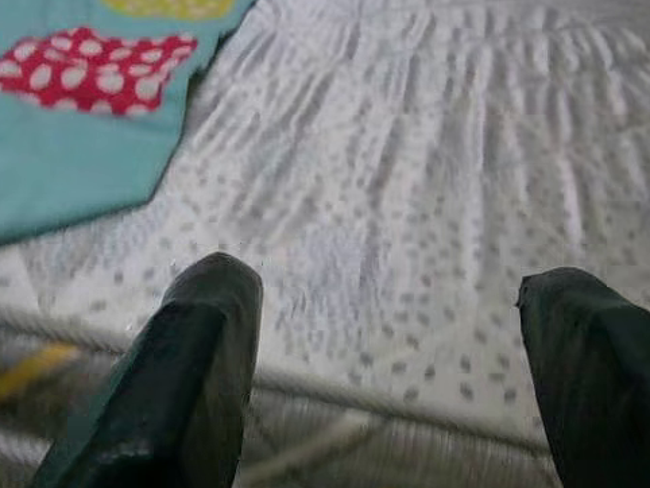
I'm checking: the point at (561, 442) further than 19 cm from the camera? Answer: Nope
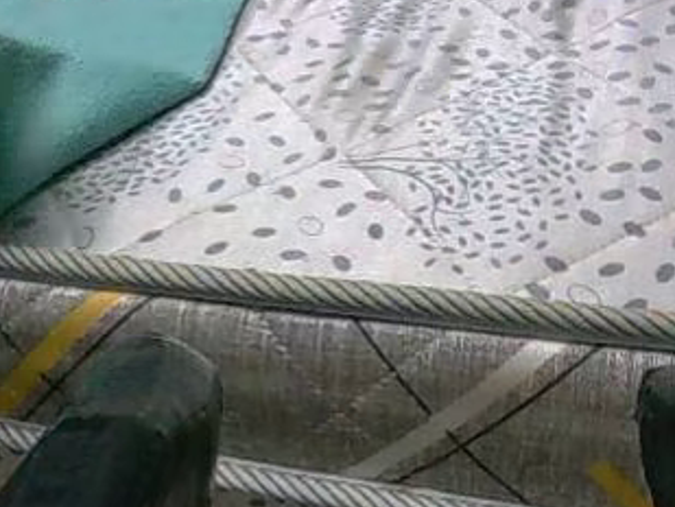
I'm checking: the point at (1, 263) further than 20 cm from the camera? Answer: Yep
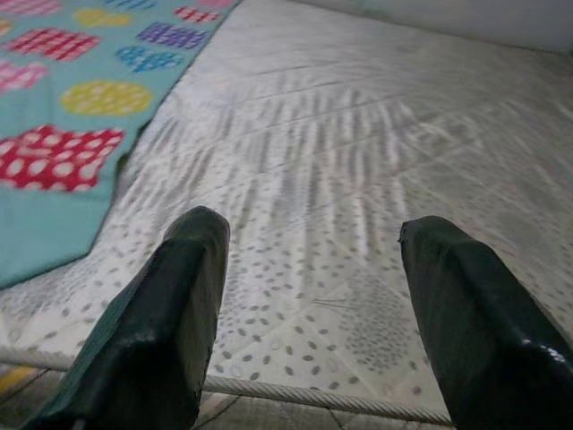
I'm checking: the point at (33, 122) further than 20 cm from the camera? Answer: Yep
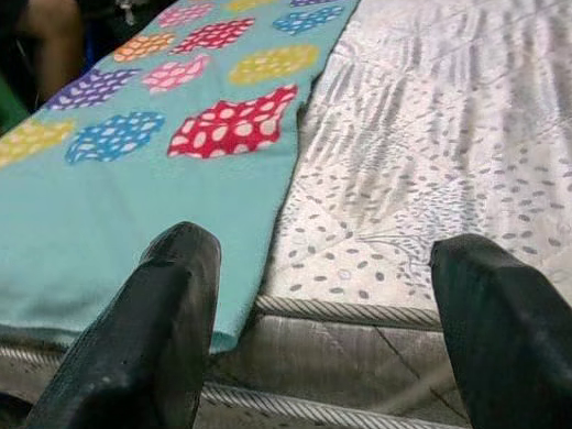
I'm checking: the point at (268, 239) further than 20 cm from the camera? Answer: Yep
